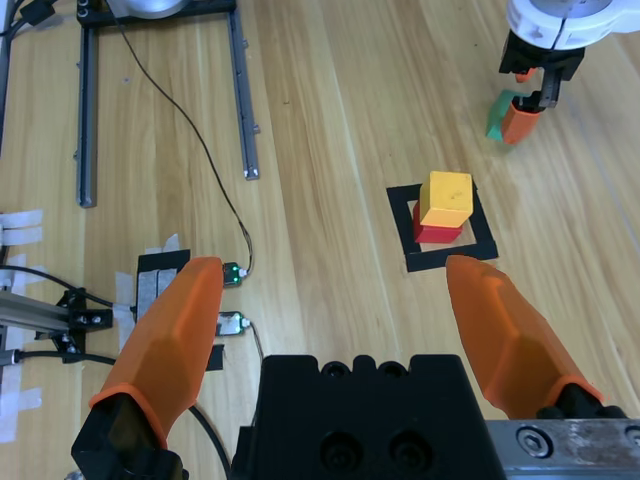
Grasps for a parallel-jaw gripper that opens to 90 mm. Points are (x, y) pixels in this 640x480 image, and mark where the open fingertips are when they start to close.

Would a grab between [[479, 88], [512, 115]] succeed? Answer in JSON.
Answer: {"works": false, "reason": "finger_hits_object"}

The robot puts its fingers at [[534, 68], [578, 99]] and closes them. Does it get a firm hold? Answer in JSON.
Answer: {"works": true}

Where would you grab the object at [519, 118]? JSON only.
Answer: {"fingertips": [[529, 83], [562, 67]]}

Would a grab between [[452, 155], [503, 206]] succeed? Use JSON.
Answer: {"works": false, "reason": "misses"}

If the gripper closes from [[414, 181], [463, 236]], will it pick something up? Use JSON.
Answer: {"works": true}

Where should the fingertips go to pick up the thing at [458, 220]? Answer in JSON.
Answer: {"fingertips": [[424, 171], [455, 243]]}

